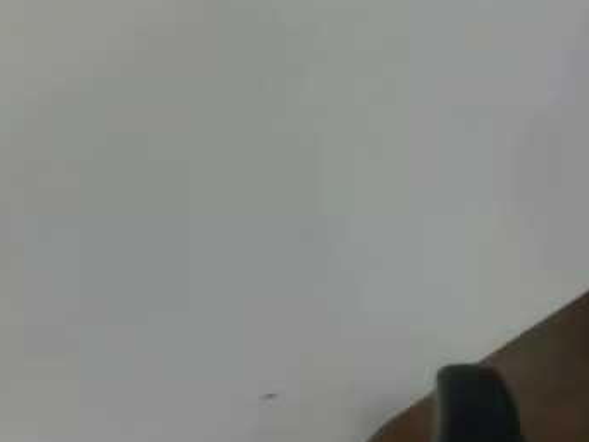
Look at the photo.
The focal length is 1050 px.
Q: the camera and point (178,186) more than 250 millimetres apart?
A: Yes.
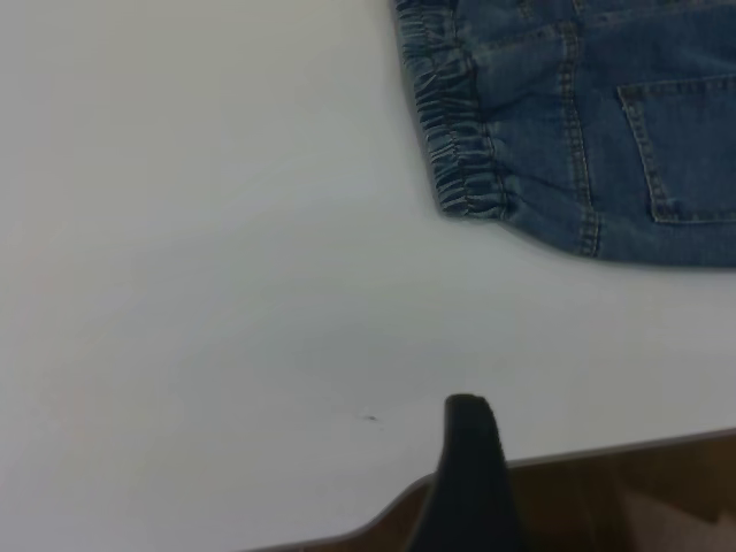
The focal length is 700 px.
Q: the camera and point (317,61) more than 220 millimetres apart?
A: Yes.
